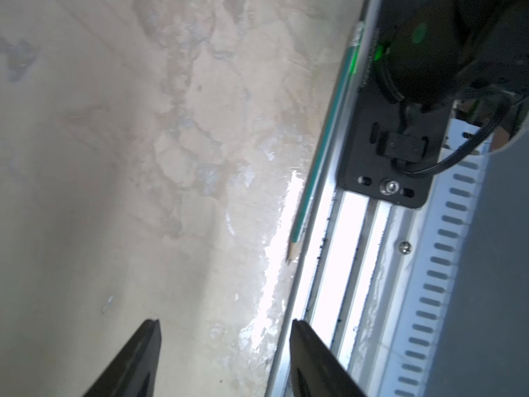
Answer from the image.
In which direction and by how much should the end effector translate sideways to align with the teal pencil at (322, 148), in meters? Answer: right by 0.073 m
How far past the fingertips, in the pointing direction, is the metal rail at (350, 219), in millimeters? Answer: ~102 mm
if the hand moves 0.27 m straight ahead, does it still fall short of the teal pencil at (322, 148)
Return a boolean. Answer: false
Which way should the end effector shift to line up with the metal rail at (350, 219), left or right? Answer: right
